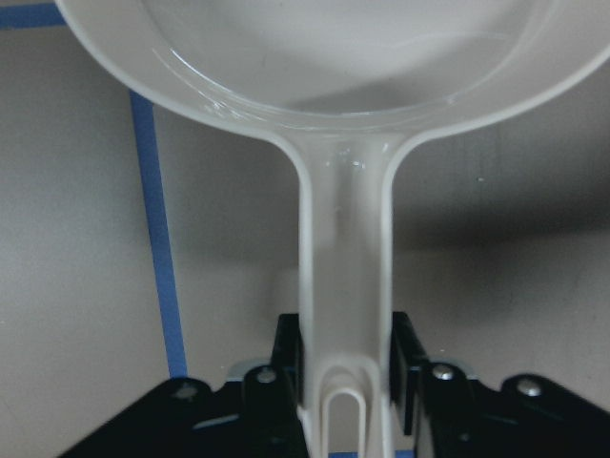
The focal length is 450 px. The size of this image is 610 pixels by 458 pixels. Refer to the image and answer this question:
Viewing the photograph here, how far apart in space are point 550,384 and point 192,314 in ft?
0.566

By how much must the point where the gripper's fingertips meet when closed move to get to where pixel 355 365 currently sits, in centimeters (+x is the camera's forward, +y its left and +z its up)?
(0.2, -0.4, -1.1)

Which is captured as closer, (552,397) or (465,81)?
(552,397)

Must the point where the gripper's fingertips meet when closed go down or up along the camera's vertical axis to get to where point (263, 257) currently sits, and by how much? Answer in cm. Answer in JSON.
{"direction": "up", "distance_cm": 2.4}

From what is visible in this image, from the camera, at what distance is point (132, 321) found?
0.231 meters

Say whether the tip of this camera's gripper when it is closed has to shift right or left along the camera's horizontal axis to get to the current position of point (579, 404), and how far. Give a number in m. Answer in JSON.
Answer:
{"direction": "right", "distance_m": 0.047}

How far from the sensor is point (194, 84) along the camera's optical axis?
19.7 cm

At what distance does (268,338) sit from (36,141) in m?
0.148

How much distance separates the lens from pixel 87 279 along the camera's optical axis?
8.92 inches

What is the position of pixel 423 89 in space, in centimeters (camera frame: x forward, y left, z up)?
(20.6, -5.1, 6.4)

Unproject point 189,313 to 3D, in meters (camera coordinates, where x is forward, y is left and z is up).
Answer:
(0.230, 0.064, -0.044)

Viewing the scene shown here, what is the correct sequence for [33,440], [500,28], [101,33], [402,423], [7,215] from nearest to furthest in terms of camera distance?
1. [402,423]
2. [101,33]
3. [500,28]
4. [7,215]
5. [33,440]

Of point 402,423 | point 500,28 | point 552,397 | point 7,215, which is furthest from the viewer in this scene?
point 7,215

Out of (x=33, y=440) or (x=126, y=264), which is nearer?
(x=126, y=264)

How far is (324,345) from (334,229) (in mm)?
42

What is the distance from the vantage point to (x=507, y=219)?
0.720 feet

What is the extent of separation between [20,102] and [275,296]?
152 mm

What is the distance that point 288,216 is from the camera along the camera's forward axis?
0.719 ft

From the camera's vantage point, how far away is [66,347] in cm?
23.5

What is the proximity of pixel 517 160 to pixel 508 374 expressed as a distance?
4.45 inches

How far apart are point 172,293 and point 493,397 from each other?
0.548 ft

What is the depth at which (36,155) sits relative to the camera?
0.213 meters

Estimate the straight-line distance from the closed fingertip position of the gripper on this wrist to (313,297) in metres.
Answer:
0.018

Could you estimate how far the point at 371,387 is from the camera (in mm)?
157

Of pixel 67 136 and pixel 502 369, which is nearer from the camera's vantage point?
pixel 67 136

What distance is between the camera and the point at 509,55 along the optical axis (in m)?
0.202

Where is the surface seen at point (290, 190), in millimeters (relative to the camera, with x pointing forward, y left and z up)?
(217, 11, 18)
